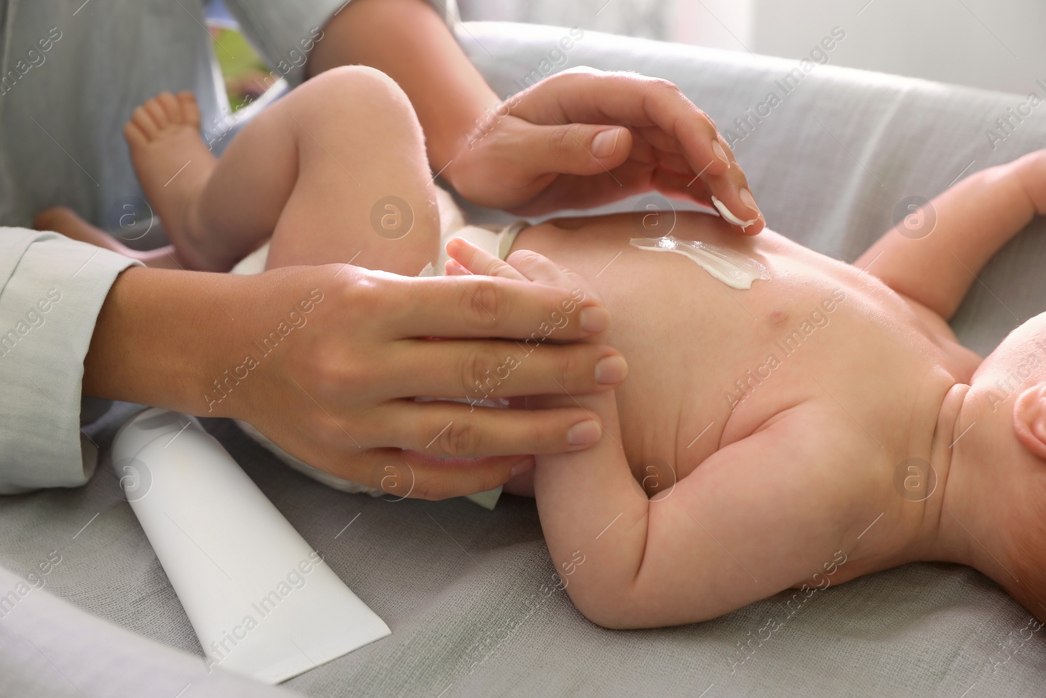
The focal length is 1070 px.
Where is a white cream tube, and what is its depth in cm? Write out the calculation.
Location: (235, 555)
Edge pixels: (128, 420), (322, 661)
Size in the image = √((322 - 128)² + (661 - 420)²) = 309 px
Actual size ≈ 11.0 cm
Distance from the camera = focal length · actual size / size in the image = 1070 · 11.0 / 309 = 38.1 cm
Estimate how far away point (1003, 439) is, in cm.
37.8
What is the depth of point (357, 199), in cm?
42.2
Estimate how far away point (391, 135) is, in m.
0.43
